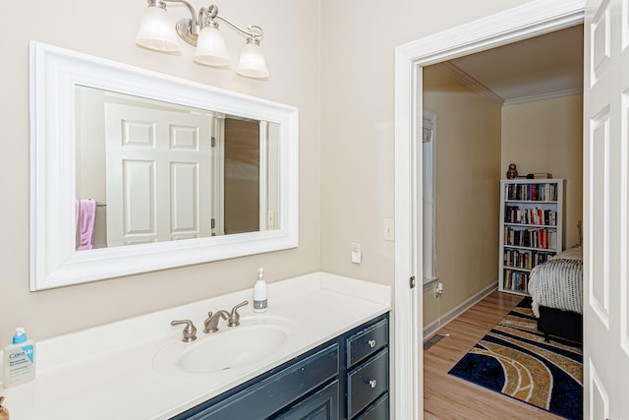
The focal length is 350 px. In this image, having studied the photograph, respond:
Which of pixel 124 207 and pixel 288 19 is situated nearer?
pixel 124 207

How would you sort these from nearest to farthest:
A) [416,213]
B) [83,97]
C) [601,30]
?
[601,30] < [83,97] < [416,213]

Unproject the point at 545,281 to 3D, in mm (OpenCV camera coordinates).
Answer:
(2073, 643, 3107)

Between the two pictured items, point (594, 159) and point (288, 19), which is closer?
point (594, 159)

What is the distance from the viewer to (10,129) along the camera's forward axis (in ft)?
3.58

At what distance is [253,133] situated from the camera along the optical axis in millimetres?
1770

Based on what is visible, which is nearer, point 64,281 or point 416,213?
point 64,281

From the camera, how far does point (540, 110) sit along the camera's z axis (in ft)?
16.0

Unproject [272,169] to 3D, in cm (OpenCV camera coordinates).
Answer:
(-23, -22, 188)

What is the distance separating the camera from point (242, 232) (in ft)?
5.73

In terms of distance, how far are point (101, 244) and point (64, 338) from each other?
34 centimetres

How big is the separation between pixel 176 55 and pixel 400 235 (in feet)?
4.34

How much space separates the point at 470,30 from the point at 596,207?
894 millimetres

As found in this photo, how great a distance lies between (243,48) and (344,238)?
3.69 ft

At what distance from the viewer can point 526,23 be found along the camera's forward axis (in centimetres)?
135

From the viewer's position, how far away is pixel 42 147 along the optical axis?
1136 mm

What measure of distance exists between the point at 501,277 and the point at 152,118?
5027 mm

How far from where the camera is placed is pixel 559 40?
3.12 metres

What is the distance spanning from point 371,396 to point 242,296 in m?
0.80

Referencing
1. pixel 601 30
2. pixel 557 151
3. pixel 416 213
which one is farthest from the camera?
pixel 557 151

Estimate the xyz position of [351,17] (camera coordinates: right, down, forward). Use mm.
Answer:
(207, -1080, 1944)

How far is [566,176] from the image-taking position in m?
4.68

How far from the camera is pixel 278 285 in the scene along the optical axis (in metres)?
1.90
